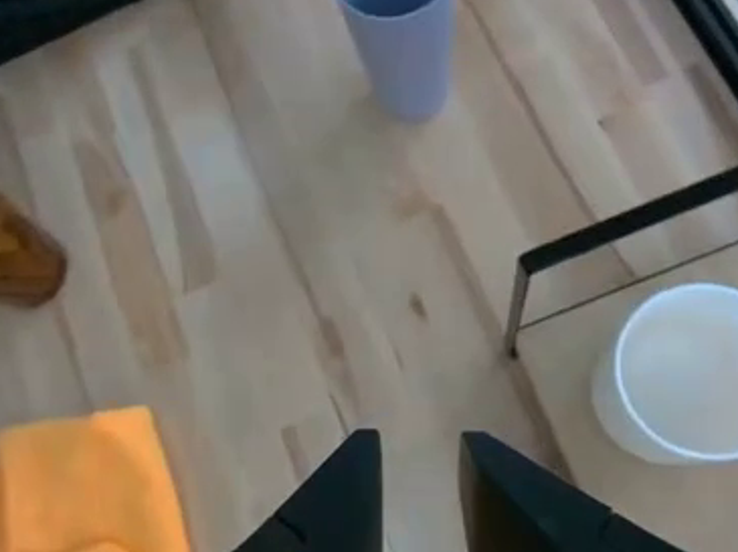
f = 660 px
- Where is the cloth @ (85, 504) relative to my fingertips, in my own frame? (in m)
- 0.215 m left, 0.215 m down, 0.303 m forward
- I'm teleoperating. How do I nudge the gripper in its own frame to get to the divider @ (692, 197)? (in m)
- 0.129 m right, 0.016 m up, 0.197 m forward
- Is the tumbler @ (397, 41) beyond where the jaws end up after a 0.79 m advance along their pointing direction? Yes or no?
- No
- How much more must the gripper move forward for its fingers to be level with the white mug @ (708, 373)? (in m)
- About 0.242 m
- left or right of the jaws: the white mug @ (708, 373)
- Right
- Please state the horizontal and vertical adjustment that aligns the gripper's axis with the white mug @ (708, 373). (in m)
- 0.176 m right, 0.087 m down
